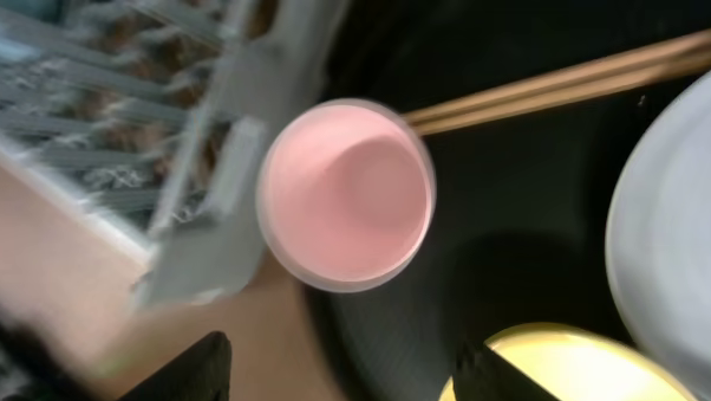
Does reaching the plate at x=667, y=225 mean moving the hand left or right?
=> Right.
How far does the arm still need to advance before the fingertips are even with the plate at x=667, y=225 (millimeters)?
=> 104 mm.
